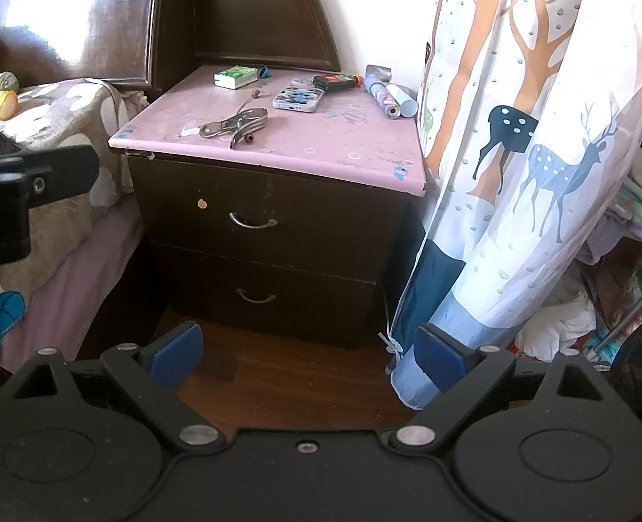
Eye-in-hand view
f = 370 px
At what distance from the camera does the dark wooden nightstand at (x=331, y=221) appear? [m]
0.549 meters
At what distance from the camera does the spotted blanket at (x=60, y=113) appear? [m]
0.490 meters
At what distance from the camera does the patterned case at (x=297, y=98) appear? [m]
0.596 meters
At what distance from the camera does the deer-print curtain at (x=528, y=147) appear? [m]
0.350 meters
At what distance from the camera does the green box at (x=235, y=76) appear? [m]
0.623 meters
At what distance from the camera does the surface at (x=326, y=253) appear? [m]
0.602 meters
